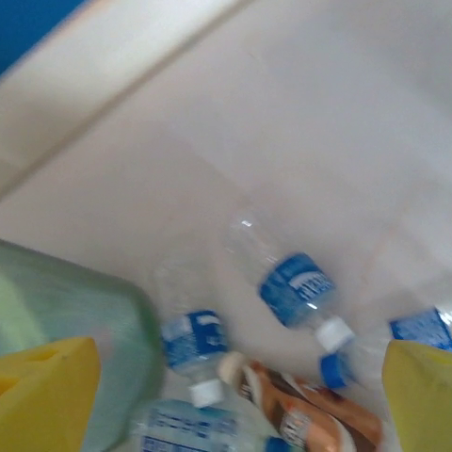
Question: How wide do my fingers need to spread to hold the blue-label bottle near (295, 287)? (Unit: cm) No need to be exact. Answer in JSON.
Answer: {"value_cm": 6}

